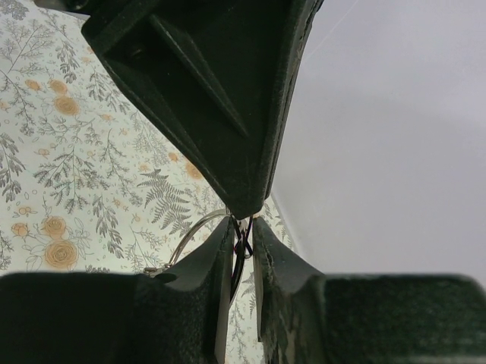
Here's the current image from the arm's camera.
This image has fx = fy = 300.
The floral table cover at [102, 196] sideways from the fingers: how far?
Left by 23.0 cm.
How far in front of the end effector tip, along its axis, is the floral table cover at [102, 196]?
20.7 cm.
